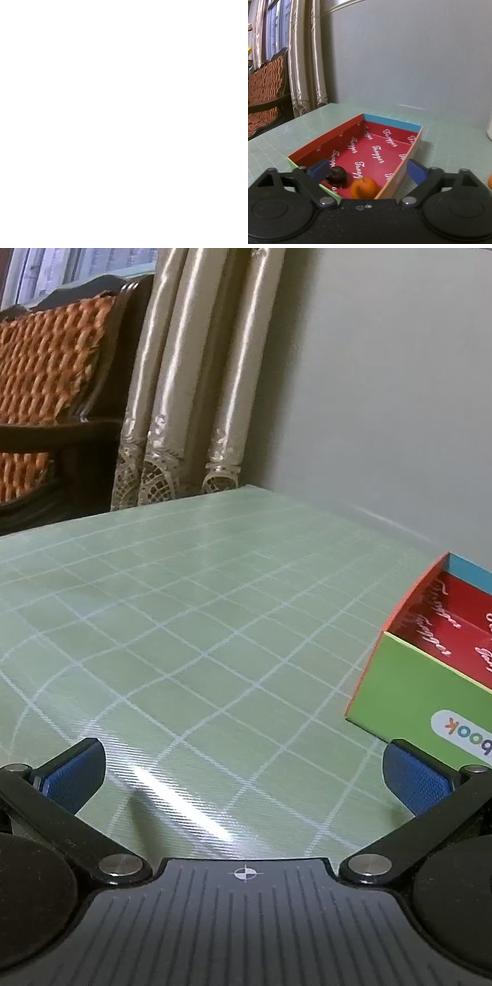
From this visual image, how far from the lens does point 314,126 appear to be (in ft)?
1.465

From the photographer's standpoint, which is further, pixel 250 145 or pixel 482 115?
pixel 482 115

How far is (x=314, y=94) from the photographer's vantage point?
727mm

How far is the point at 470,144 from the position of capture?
31.1cm

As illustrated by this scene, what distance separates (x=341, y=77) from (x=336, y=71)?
48 millimetres

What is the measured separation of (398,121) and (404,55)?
12.03 inches

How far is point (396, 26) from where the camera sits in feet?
1.489

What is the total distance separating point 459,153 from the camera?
0.284 metres

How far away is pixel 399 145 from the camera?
0.332 metres

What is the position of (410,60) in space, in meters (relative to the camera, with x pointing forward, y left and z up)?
(0.482, -0.153, 0.238)

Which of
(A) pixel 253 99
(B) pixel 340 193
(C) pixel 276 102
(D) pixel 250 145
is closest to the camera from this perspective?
(B) pixel 340 193

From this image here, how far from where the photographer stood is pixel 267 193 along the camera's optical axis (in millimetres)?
49

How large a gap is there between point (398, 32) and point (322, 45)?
0.450m

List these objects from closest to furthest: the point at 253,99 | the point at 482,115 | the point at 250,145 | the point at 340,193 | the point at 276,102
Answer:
1. the point at 340,193
2. the point at 250,145
3. the point at 482,115
4. the point at 276,102
5. the point at 253,99

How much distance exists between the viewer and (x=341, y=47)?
0.627 metres

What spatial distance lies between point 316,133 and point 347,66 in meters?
0.399

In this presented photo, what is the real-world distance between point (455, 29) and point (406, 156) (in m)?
0.471

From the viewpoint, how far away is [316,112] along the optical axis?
0.578 m

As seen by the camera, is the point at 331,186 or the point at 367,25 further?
the point at 367,25

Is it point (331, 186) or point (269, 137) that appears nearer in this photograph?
point (331, 186)

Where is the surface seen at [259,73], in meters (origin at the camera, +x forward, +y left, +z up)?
(1.076, 1.167, 0.537)

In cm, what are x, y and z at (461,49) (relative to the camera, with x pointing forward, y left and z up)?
(36.0, -31.7, 25.4)

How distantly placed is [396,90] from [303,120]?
39.0cm
